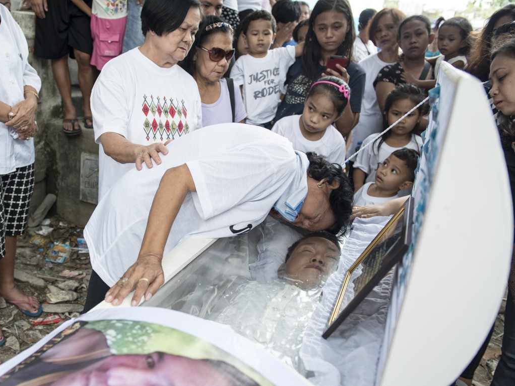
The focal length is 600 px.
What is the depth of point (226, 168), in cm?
146.0
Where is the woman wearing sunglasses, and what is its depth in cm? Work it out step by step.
Pixel: (213, 72)
Edges: (206, 16), (222, 121)
Size in pixels = √((222 − 206)² + (121 − 16)²) = 106 px
Actual size ≈ 41.0 cm
Depth = focal length × actual size ÷ size in pixels = 600 × 41.0 ÷ 106 = 232.1 cm
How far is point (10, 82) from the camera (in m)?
2.097
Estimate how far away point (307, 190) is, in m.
1.600
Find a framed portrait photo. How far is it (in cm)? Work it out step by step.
Pixel: (372, 264)
Edges: (322, 336), (412, 200)
Size in pixels = √((412 − 322)² + (336 − 200)²) = 163 px
Actual size ≈ 35.6 cm
Depth = focal length × actual size ÷ size in pixels = 600 × 35.6 ÷ 163 = 131.0 cm
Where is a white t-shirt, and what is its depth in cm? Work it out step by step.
Pixel: (216, 200)
Edges: (88, 244), (301, 152)
Size in pixels = √((301 − 88)² + (244 − 152)²) = 232 px
Actual size ≈ 60.1 cm
Depth = focal length × actual size ÷ size in pixels = 600 × 60.1 ÷ 232 = 155.4 cm
